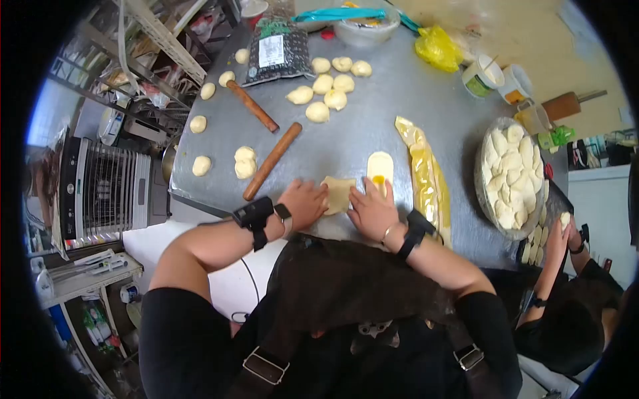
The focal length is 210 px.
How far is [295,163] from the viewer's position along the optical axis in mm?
514

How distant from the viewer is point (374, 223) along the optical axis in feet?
1.393

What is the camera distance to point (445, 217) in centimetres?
48.3

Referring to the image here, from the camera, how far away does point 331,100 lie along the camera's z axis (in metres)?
0.489

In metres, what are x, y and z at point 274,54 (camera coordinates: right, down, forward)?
(-0.159, -0.387, 0.429)

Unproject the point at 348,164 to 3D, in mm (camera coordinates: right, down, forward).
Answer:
(37, -89, 515)

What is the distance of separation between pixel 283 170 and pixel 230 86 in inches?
12.35

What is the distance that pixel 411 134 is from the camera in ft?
1.632

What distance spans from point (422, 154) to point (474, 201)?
9.46 inches

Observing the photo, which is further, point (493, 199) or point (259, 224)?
point (493, 199)

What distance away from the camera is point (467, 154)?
0.521 m

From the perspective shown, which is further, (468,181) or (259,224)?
(468,181)

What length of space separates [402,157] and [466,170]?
21.9 centimetres

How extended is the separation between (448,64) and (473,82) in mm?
105

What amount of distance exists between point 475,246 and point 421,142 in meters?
0.371

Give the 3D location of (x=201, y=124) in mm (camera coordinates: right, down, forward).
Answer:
(-384, -218, 477)

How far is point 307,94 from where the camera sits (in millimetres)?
492

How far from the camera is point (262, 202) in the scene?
1.105 feet

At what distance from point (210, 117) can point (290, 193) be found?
376mm

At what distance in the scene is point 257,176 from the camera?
0.476 metres

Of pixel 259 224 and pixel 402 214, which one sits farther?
pixel 402 214
